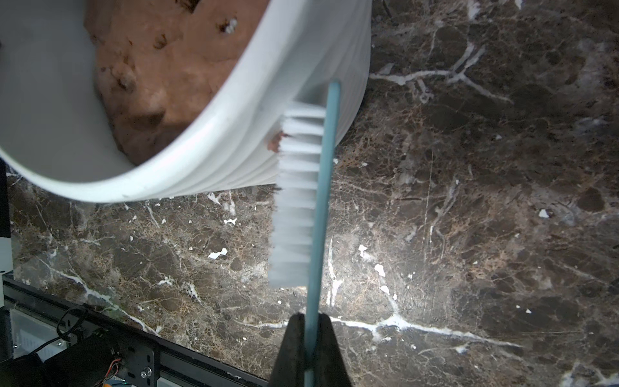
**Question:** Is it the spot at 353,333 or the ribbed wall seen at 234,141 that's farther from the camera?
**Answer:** The spot at 353,333, I'd say.

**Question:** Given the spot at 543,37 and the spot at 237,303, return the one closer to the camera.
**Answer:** Pretty sure it's the spot at 543,37.

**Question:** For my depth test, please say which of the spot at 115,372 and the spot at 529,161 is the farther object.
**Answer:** I'd go with the spot at 115,372.

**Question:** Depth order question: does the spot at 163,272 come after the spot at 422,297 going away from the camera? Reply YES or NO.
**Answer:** YES

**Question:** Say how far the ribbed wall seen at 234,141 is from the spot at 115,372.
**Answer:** About 45.7 cm.

